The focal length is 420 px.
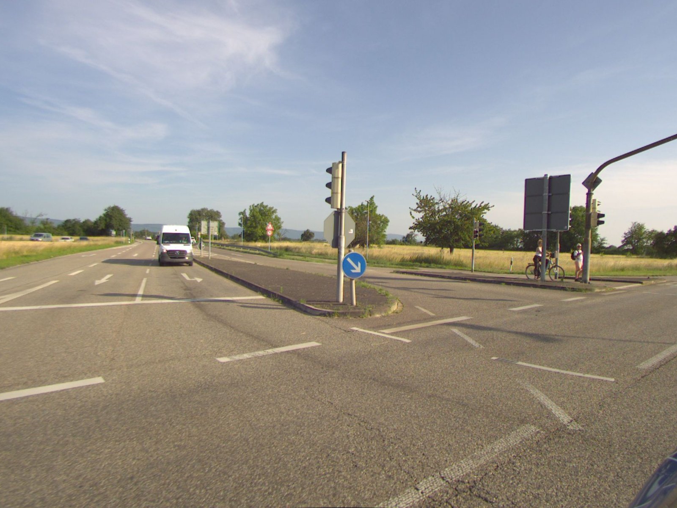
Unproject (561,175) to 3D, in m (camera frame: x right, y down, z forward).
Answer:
(9.40, -3.16, 17.55)

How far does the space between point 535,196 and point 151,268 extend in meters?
20.0

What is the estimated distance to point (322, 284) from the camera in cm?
1452

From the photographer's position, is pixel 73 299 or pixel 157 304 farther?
pixel 73 299

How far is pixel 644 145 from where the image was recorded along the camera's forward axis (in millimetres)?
15630

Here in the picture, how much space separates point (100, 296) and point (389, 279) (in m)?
11.3

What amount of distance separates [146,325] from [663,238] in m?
76.9

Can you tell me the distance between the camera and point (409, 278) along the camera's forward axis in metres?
19.2

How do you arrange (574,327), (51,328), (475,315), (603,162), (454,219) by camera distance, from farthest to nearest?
(454,219), (603,162), (475,315), (574,327), (51,328)

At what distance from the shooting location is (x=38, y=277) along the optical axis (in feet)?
59.5

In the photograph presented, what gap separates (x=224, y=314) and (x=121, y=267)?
1793 centimetres

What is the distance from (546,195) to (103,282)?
18.2 m

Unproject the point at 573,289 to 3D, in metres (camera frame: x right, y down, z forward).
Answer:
(8.59, 1.25, 15.29)

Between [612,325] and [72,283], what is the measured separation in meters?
17.1

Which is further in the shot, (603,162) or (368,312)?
(603,162)

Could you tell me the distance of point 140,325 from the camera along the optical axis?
25.6 feet

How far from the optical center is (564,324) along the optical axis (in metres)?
8.36

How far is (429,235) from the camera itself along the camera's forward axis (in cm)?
4757

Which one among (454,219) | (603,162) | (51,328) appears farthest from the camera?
(454,219)

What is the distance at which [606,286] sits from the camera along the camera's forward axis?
15.7 metres

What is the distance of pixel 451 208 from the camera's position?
47.1 m

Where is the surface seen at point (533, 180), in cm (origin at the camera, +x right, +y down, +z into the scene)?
(866, -314, 1850)

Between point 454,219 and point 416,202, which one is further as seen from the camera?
point 416,202
